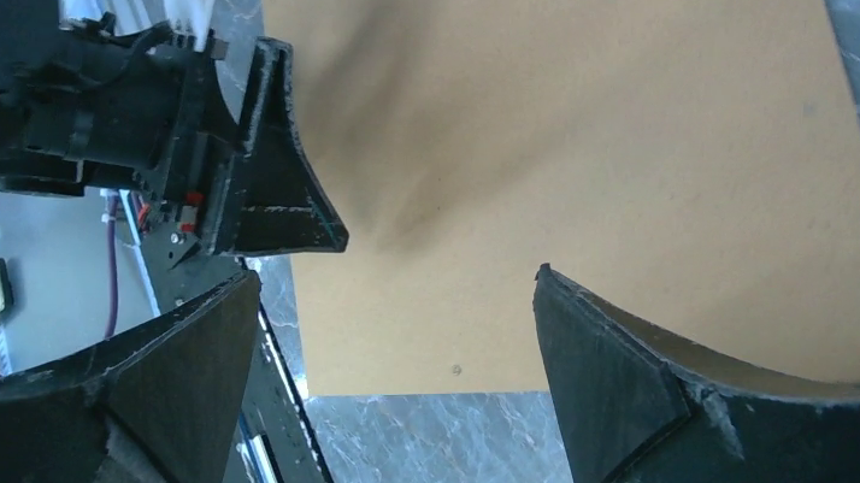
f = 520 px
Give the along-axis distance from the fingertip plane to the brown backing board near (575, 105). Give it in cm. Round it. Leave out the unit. 12
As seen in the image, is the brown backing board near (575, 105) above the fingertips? yes
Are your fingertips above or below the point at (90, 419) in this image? above
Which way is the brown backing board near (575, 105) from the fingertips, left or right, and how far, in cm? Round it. 9 to the right
